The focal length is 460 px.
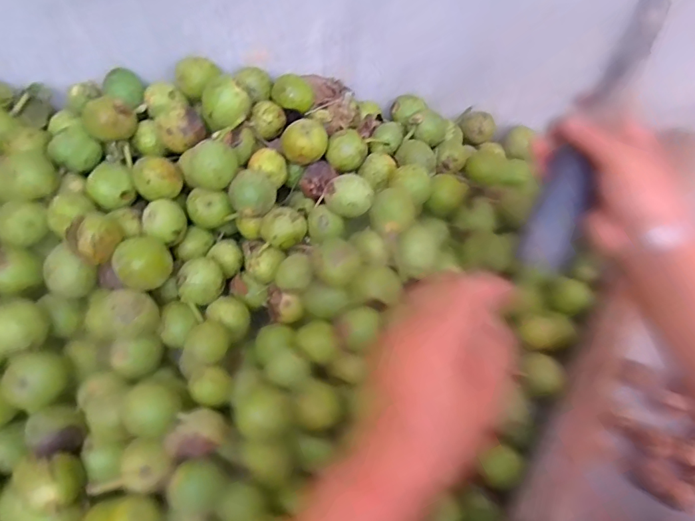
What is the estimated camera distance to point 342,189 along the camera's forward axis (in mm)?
437

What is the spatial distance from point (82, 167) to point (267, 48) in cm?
23.4

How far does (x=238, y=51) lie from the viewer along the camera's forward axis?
0.519 m

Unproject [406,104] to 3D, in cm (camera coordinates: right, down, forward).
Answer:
(7.4, -19.7, 57.3)

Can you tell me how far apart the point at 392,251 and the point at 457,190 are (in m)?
0.112

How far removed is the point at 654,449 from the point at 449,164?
373 millimetres

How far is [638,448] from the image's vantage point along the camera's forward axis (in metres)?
0.466

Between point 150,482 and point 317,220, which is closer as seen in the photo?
point 150,482

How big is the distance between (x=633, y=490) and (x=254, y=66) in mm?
606

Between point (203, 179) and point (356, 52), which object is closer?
point (203, 179)

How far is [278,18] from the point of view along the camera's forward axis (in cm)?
49.2

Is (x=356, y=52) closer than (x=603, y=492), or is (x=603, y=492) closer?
(x=603, y=492)

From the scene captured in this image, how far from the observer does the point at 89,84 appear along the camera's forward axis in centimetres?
51.2

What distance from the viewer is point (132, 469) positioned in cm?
38.4

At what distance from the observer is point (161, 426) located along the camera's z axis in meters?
0.364

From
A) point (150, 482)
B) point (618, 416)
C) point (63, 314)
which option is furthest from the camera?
point (618, 416)

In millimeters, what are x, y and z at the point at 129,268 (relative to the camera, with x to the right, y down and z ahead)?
(-187, 7, 397)

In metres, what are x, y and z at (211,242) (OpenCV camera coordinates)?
(-0.142, -0.019, 0.482)

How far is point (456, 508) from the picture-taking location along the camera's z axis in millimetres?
417

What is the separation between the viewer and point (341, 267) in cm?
42.0

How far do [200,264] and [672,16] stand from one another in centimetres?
66.6

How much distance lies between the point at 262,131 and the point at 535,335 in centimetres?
36.4

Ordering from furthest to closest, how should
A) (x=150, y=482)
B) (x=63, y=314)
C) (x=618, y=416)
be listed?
(x=618, y=416) > (x=63, y=314) > (x=150, y=482)
